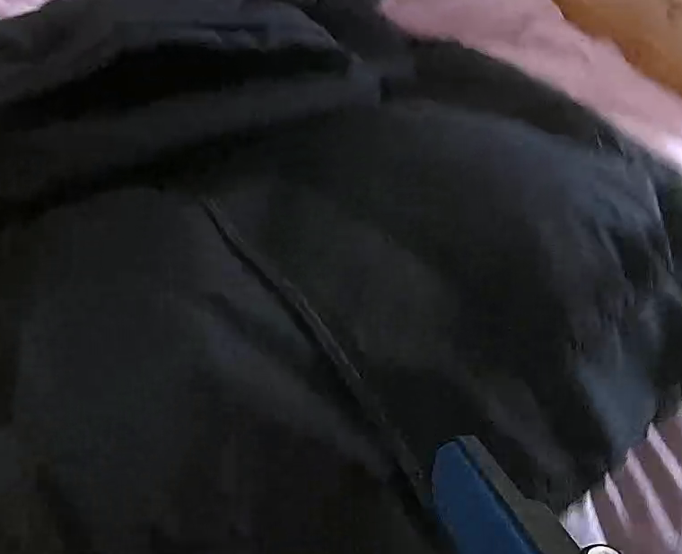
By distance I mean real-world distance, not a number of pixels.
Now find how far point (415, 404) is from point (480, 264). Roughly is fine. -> 6 cm
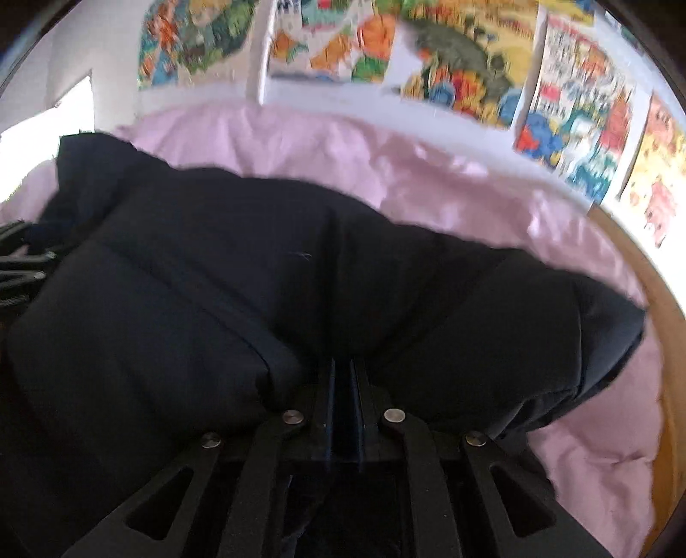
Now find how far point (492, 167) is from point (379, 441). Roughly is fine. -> 55 cm
